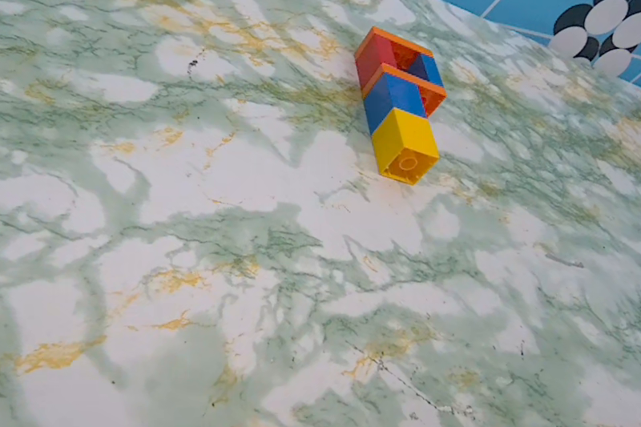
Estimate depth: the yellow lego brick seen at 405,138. About 39.2cm
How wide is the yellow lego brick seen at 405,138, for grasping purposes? About 5.2cm
